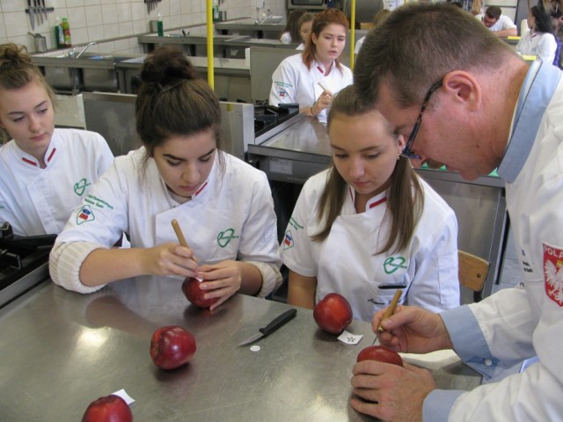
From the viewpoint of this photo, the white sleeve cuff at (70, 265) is 157.4 cm away.
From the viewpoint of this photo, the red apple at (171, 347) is 132.8 cm away.
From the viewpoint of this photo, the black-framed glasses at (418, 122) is 124.6 cm away.
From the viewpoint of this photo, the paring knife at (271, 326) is 144.1 cm away.
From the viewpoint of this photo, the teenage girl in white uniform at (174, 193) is 179.3 cm away.
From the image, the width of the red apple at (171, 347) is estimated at 8.1 cm.
